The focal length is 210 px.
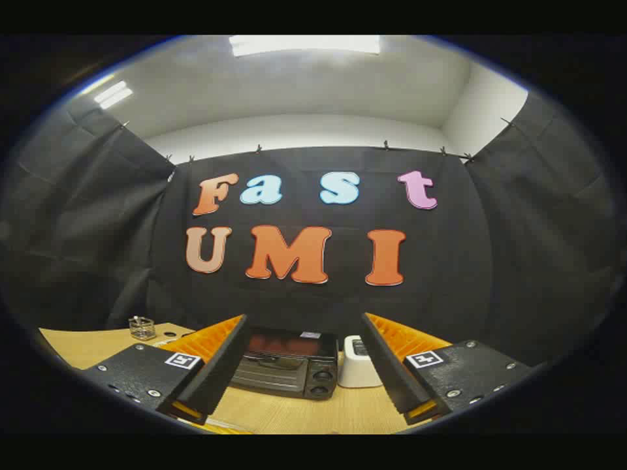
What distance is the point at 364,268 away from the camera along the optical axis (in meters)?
0.88

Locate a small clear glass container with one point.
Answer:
(142, 328)

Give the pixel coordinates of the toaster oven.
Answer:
(285,370)

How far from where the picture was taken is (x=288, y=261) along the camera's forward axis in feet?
3.00

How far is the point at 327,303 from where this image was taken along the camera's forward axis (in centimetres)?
83.7

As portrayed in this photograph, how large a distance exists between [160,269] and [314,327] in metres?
0.92

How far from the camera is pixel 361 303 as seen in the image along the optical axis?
0.83 metres

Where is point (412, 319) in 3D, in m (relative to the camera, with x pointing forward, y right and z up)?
(0.776, 0.437, -0.421)

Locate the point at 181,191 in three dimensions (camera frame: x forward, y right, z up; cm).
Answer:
(113.4, -84.4, 32.7)

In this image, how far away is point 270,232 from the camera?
0.97m

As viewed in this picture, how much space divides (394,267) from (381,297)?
16.3 centimetres

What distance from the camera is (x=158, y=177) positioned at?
1.12 metres

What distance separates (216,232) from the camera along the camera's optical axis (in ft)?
3.31

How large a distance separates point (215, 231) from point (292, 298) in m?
0.56

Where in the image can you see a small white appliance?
[355, 369]

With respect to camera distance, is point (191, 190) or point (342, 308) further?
point (191, 190)

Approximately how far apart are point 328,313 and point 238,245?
1.811 ft

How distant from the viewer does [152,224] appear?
3.419 feet
